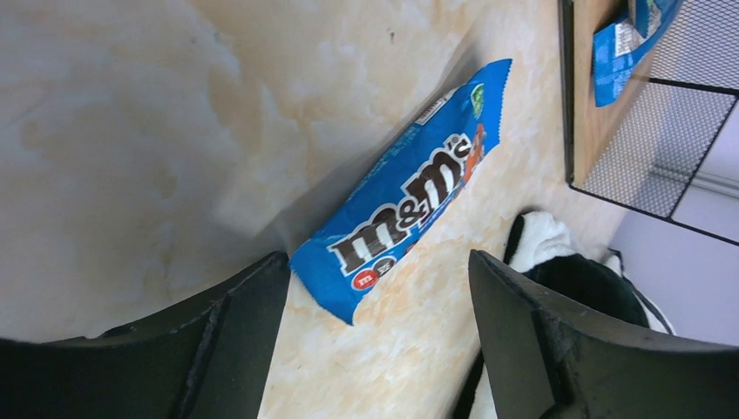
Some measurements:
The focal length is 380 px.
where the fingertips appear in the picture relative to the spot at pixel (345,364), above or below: above
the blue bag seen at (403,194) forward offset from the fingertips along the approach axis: 27 millimeters
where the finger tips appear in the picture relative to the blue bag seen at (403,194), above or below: below
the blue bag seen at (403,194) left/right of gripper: right
